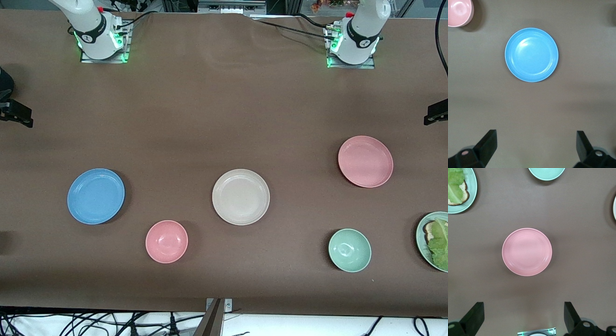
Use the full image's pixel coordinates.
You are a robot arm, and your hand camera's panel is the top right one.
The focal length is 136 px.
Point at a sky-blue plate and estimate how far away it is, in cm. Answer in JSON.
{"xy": [532, 54], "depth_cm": 52.1}
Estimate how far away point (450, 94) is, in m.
0.559
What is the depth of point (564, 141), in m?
0.612
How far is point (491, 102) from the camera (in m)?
0.568
